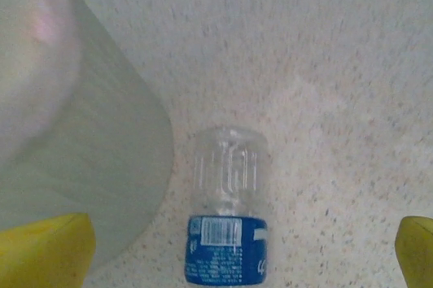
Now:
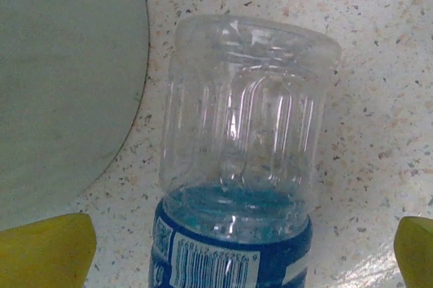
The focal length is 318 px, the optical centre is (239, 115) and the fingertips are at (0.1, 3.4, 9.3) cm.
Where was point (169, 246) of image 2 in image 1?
[200, 225]
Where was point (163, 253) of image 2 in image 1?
[196, 230]
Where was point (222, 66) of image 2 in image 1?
[220, 144]
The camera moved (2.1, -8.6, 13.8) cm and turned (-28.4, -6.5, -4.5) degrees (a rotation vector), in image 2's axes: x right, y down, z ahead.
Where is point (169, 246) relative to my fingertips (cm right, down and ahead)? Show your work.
Same point in image 1: (200, 225)
Lens distortion: small
Corrected for the turn = (200, 225) rotated by (28.4, 6.5, 4.5) degrees = (236, 61)
Shift in y = 61 − 246 = -185 px
Pixels from centre = 61 − 115 = -54 px
Depth = (focal length × move down − pixels from centre × move ahead) ÷ shift = (318 × (-8.6) − (-54) × 13.8) ÷ (-185) = (-2734.8 − (-745.2)) ÷ (-185) = -1989.6 ÷ (-185) = 10.8 cm
Right of the camera = (x − centre x) × depth ÷ focal length = (169 − 239) × 10.8 ÷ 318 = -2.4 cm
Down from the camera = (y − centre y) × depth ÷ focal length = (246 − 115) × 10.8 ÷ 318 = 4.4 cm
Offset = (right, down, depth) − fingertips = (-2.4, 4.4, 10.8) − (0.1, 3.4, 9.3) = (-2.5, 1.0, 1.5) cm
Is that point where the fingertips would close? maybe
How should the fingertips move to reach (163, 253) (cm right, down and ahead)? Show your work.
Same point in image 1: (196, 230)
Lens distortion: small
Corrected for the turn = (196, 230) rotated by (28.4, 6.5, 4.5) degrees = (232, 65)
Shift in y = 65 − 253 = -188 px
Pixels from centre = 65 − 115 = -50 px
Depth = (focal length × move down − pixels from centre × move ahead) ÷ shift = (318 × (-8.6) − (-50) × 13.8) ÷ (-188) = (-2734.8 − (-690)) ÷ (-188) = -2044.8 ÷ (-188) = 10.9 cm
Right of the camera = (x − centre x) × depth ÷ focal length = (163 − 239) × 10.9 ÷ 318 = -2.6 cm
Down from the camera = (y − centre y) × depth ÷ focal length = (253 − 115) × 10.9 ÷ 318 = 4.7 cm
Offset = (right, down, depth) − fingertips = (-2.6, 4.7, 10.9) − (0.1, 3.4, 9.3) = (-2.7, 1.3, 1.6) cm
Is that point where the fingertips would close? no
